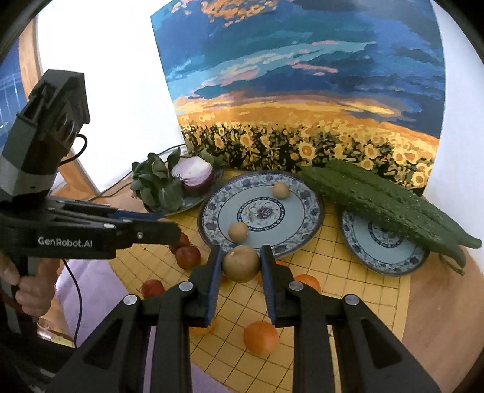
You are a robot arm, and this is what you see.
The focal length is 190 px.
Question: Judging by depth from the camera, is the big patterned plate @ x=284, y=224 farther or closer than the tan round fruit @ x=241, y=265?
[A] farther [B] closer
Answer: [A] farther

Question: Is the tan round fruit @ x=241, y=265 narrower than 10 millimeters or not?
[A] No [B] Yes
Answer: [A] No

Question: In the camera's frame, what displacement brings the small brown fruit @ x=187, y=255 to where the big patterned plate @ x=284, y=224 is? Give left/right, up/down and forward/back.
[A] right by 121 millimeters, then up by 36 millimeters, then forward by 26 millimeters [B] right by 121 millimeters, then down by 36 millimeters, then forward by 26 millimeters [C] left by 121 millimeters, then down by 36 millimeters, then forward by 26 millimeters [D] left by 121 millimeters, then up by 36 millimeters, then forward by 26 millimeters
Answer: [A] right by 121 millimeters, then up by 36 millimeters, then forward by 26 millimeters

